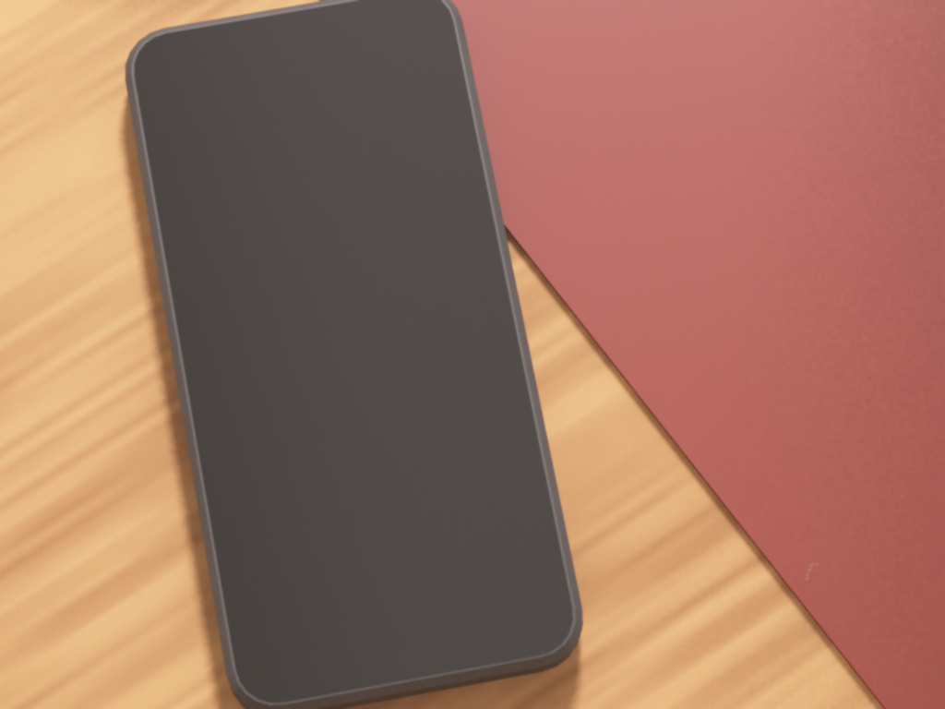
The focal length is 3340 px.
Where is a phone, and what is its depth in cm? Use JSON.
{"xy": [350, 354], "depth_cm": 65.5}
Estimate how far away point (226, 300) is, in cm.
65.8
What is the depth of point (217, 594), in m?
0.641
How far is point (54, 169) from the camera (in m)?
0.676
